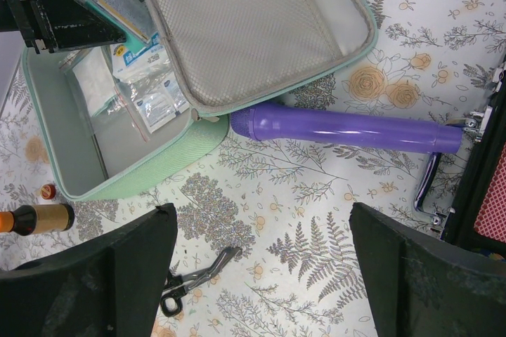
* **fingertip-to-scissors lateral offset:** left: 0.116 m
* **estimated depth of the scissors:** 0.408 m
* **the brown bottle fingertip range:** 0.437 m
